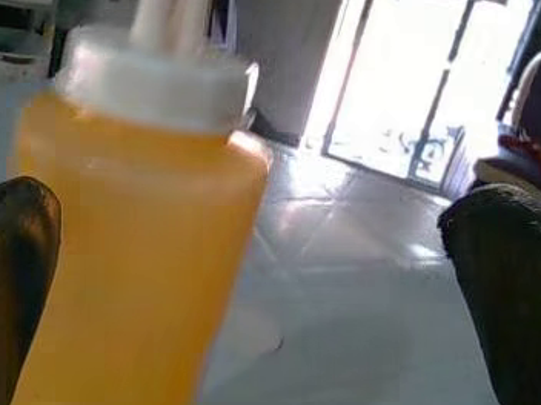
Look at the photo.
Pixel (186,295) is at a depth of thirteen centimetres.
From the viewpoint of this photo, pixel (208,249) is twelve centimetres away.
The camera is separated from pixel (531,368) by eight centimetres.
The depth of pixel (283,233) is forty-six centimetres.
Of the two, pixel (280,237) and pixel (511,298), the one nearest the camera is pixel (511,298).
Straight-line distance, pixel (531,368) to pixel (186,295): seven centimetres.
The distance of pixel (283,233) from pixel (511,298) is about thirty-seven centimetres.
